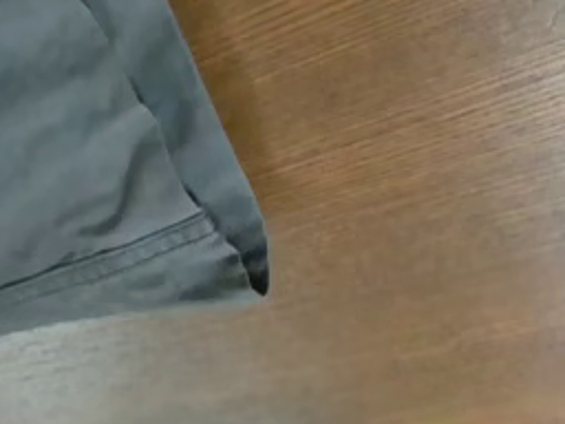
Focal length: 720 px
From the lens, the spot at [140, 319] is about 30.4 cm away.
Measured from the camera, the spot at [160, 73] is 21.7 cm away.
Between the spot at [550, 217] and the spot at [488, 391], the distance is 9.7 cm.
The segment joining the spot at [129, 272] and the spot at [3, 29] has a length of 9.7 cm.
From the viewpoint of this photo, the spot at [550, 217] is 25.6 cm away.
